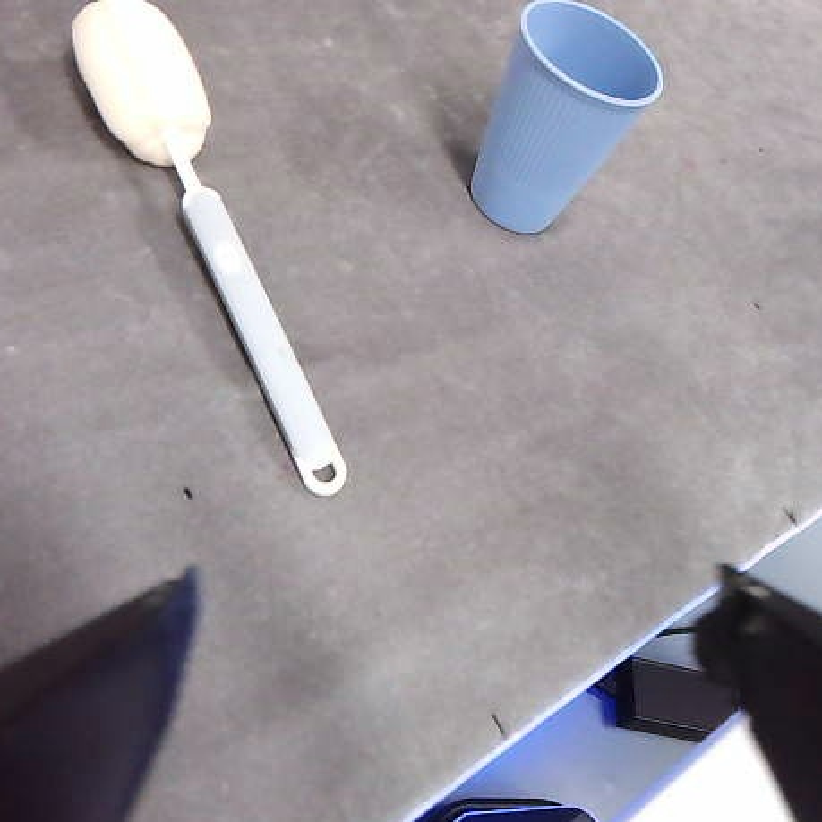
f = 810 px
Lateral offset, tool tip to the cup? In inches, please. Positive means left. Answer: -2.1
Lateral offset, tool tip to the brush? In inches, please. Count left as positive. Answer: 4.4
In the robot's wrist image, does the tool tip move up or down to aim at the cup? Answer: up
Tell me how much farther the gripper must advance to line up with the brush. In inches, please. Answer: 10.8
Please tell me if, in the camera image, the end effector must shift up or down to be aimed at the brush. Answer: up
In the approach direction, what's the distance between the fingertips and the cup? In inches, please. Answer: 13.3
